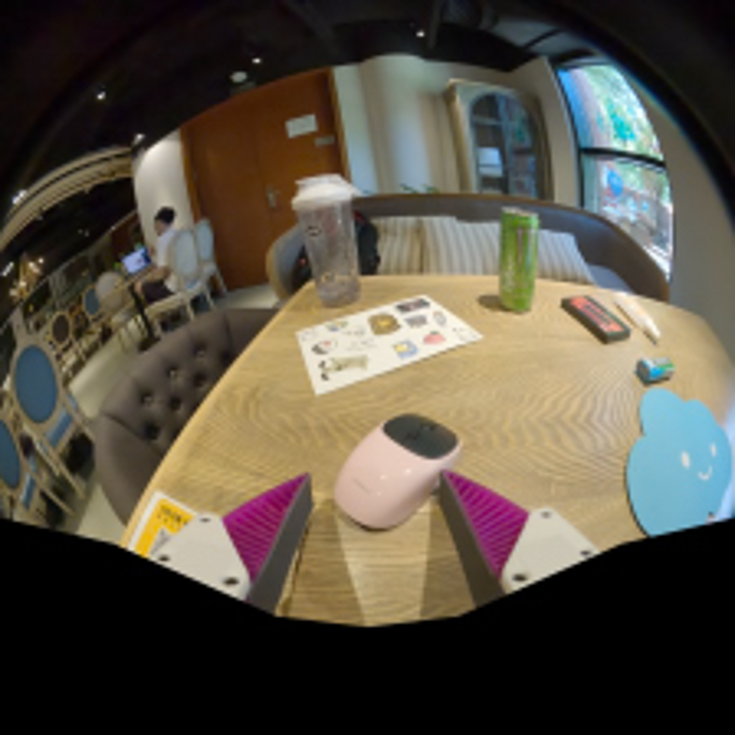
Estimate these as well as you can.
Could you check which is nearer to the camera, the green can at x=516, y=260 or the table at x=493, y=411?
the table

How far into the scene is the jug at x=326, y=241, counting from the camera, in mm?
404 mm

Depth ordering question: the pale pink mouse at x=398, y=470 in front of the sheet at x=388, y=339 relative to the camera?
yes

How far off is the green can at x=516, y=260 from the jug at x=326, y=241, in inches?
11.1 in

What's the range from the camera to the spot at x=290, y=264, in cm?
118.6 cm

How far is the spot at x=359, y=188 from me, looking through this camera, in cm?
242.1 cm

